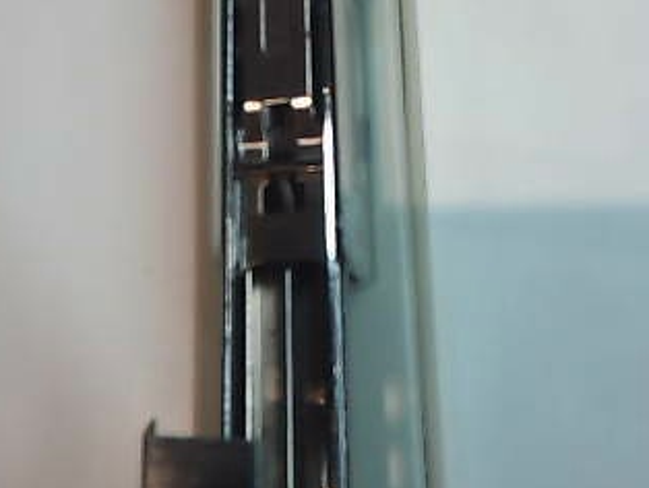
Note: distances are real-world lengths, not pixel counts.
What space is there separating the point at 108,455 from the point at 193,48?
0.233ft

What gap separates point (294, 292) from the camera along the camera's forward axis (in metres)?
0.13

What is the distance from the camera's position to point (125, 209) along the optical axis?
16.1 cm

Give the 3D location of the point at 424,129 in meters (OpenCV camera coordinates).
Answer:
(0.017, -0.019, 0.156)

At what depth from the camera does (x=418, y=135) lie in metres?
0.15

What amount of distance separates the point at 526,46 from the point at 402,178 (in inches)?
1.20

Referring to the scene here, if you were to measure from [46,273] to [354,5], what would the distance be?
2.73 inches

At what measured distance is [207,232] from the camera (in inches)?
6.21

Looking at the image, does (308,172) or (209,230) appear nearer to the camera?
(308,172)

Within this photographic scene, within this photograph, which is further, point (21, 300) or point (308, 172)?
point (21, 300)

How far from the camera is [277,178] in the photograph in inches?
4.99

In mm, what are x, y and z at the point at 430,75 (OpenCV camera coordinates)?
(18, -28, 157)

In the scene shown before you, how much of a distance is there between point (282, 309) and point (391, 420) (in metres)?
0.03

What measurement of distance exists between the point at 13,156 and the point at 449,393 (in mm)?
86

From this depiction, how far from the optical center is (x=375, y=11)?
0.518 ft

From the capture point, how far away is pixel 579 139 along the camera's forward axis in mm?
152

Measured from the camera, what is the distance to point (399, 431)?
0.15 m

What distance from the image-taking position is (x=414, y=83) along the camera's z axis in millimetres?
156

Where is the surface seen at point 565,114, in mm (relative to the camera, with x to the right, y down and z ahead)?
(39, -21, 153)

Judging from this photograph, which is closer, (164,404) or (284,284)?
(284,284)
